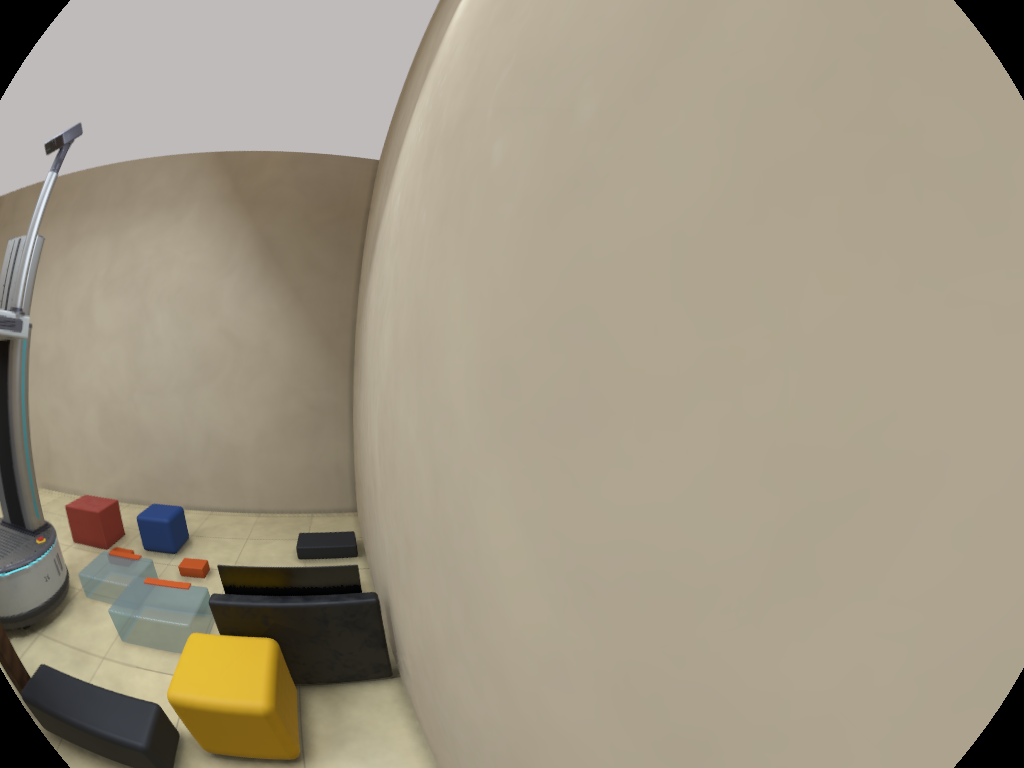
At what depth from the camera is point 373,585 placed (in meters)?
1.196

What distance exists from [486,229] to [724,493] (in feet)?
0.602

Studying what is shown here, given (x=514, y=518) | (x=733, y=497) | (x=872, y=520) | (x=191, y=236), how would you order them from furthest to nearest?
1. (x=191, y=236)
2. (x=514, y=518)
3. (x=733, y=497)
4. (x=872, y=520)

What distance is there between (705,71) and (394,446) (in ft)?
1.639

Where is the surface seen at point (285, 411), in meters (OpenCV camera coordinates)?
(-1.357, 0.165, 1.811)

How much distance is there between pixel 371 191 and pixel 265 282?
0.925 meters

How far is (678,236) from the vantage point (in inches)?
3.15

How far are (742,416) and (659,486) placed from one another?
0.100 ft

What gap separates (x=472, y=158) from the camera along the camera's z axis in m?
0.226

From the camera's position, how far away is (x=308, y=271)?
1.857 metres

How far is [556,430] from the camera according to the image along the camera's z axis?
12.9 cm

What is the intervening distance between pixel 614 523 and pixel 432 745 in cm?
80.5

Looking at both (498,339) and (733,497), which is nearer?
(733,497)

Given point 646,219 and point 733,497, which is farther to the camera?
point 646,219

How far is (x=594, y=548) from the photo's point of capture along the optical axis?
107mm

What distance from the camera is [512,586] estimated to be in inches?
6.15

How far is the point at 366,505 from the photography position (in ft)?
3.637

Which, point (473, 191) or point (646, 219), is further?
point (473, 191)

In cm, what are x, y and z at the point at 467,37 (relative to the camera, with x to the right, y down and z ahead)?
(-5.6, -43.7, 28.9)

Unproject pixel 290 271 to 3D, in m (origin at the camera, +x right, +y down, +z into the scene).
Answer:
(-1.364, -0.693, 1.801)

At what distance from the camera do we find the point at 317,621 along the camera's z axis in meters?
0.634

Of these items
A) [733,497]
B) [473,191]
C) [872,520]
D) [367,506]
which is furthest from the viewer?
[367,506]

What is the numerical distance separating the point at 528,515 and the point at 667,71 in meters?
0.177
